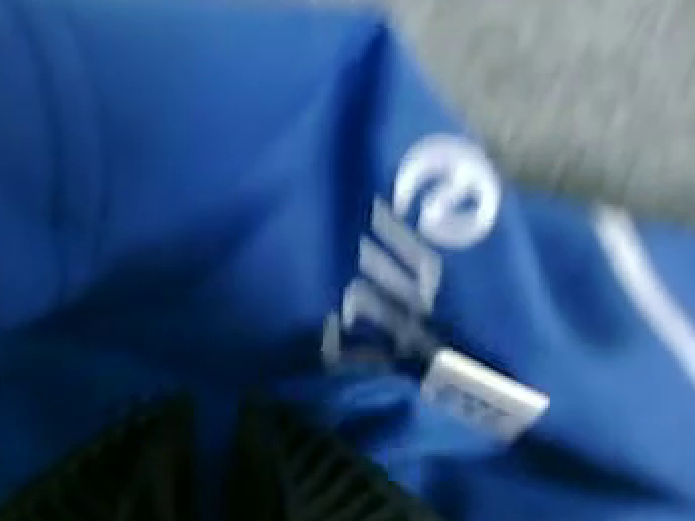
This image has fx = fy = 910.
Query: As seen in the photo, which lies farther from the camera: point <201, 372> or point <405, 29>?
(A) point <405, 29>
(B) point <201, 372>
Result: A
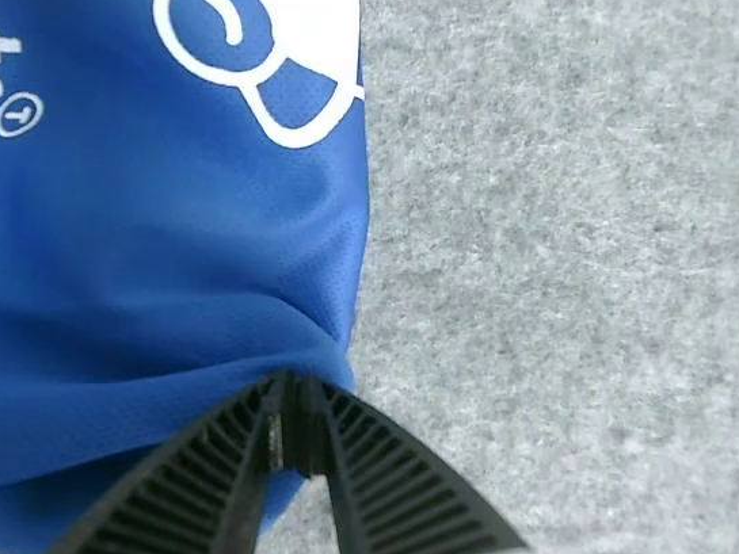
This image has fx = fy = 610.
Query: As seen in the photo, which lies farther from the camera: point <172, 323> or point <475, 11>?
(A) point <172, 323>
(B) point <475, 11>
Result: B
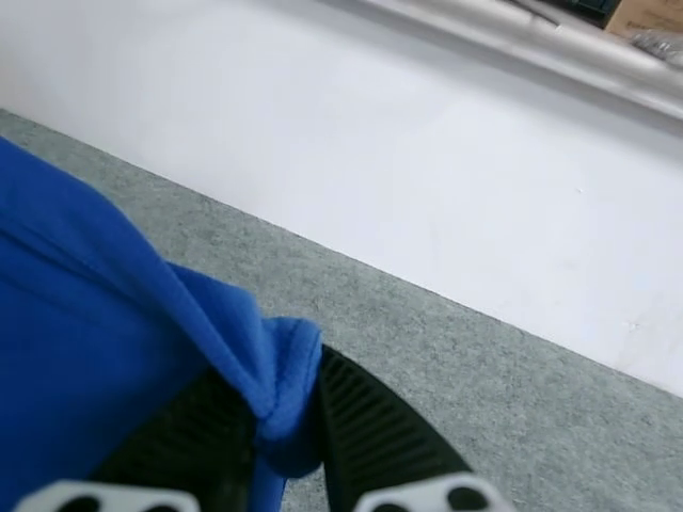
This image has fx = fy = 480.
Query: As seen in the photo, which lies farther from the camera: point <541, 469> or the white wall at <427, 160>?
(A) the white wall at <427, 160>
(B) point <541, 469>
Result: A
